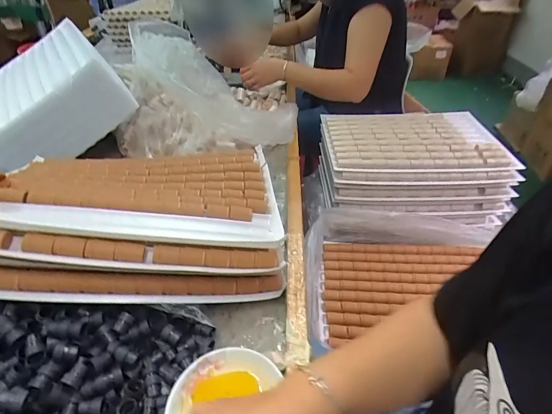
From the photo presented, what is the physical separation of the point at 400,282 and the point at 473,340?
55.8 centimetres

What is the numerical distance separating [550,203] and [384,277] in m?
0.61

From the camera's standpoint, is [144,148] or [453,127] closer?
[144,148]

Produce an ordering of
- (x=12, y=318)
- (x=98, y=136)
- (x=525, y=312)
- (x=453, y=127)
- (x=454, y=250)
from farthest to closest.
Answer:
(x=453, y=127) > (x=454, y=250) > (x=98, y=136) > (x=12, y=318) > (x=525, y=312)

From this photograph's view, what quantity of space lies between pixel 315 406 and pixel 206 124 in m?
0.63

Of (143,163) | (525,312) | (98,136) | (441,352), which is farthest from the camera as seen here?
(98,136)

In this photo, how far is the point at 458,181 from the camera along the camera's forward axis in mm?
829

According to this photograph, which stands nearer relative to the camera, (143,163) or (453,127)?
(143,163)

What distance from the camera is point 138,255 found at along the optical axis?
1.439 ft

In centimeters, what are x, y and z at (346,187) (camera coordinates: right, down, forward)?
(17.3, -4.8, 83.2)

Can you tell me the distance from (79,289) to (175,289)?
11.9 centimetres

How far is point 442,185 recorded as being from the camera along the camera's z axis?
83.4 cm

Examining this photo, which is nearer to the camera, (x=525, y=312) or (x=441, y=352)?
(x=525, y=312)

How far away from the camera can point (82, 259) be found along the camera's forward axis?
411 mm

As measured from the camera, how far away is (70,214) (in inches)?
17.81

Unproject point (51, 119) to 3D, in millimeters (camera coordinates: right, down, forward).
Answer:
(-466, -181, 703)

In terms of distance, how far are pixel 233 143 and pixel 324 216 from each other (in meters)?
0.29

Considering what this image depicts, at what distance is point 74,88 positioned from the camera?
683mm

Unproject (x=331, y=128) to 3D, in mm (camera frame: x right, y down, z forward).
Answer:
(157, -223, 964)

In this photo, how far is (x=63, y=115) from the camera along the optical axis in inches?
27.90

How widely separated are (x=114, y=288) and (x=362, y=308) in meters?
0.51

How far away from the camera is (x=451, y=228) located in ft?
2.85

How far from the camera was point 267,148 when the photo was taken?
84.3 centimetres
